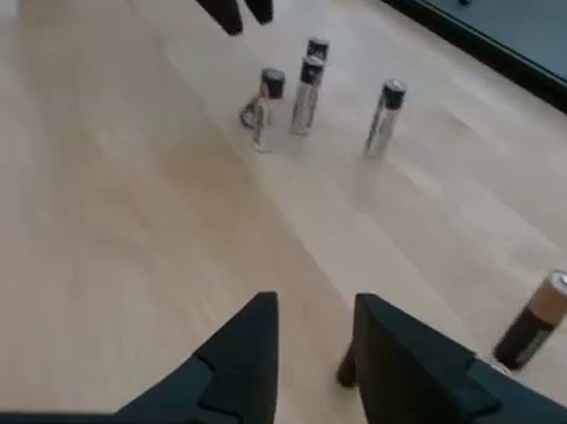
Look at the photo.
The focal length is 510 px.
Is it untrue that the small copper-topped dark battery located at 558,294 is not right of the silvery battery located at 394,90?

Yes.

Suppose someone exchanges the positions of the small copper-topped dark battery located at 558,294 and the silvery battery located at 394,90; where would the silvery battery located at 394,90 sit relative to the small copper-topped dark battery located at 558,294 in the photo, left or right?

Right.

